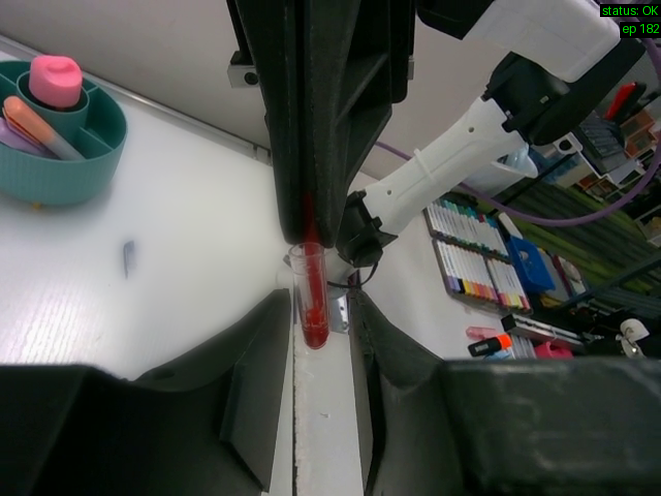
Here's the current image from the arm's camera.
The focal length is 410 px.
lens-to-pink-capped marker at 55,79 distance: 385 millimetres
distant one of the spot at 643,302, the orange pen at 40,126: The spot at 643,302
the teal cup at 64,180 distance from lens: 429 millimetres
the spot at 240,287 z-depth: 555 millimetres
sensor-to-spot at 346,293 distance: 648 millimetres
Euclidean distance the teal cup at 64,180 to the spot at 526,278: 2723 millimetres
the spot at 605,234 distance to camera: 4525 millimetres
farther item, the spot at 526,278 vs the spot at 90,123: The spot at 526,278
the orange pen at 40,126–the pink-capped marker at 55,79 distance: 48 millimetres
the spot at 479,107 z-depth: 438 millimetres
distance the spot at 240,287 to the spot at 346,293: 176 millimetres
